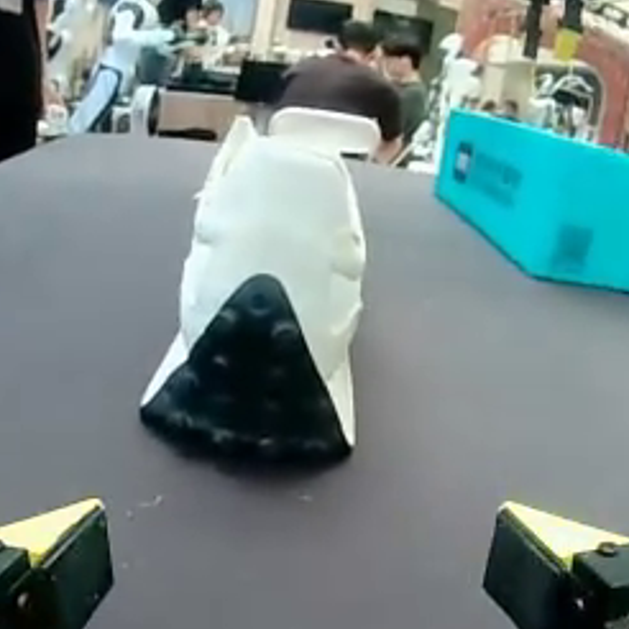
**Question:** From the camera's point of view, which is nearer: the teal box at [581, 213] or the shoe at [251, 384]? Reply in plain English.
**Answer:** It's the shoe.

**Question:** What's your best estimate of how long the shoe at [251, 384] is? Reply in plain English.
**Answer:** 12.2 cm or so.

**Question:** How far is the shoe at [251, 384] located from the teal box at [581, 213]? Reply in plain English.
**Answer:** My estimate is 42.1 cm.

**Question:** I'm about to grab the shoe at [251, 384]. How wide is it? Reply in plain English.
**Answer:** 7.1 cm

